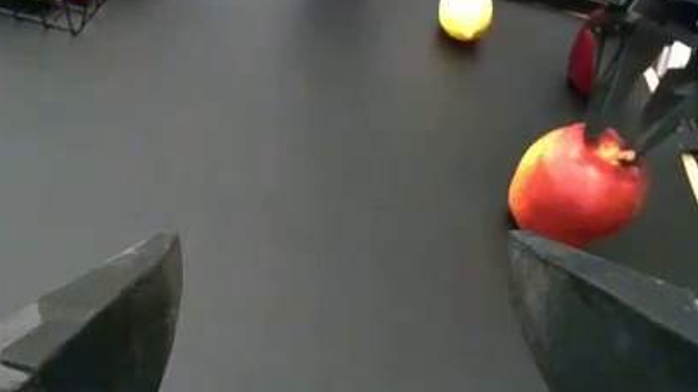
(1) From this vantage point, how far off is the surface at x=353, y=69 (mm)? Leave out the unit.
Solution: 502
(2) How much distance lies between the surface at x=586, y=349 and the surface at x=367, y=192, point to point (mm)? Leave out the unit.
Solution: 329
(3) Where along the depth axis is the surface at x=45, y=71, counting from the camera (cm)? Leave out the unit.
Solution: 41.5
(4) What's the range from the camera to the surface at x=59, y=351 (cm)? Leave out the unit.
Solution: 6.2
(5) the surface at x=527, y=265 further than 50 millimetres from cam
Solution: Yes.
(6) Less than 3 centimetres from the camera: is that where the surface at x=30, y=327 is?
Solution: No.
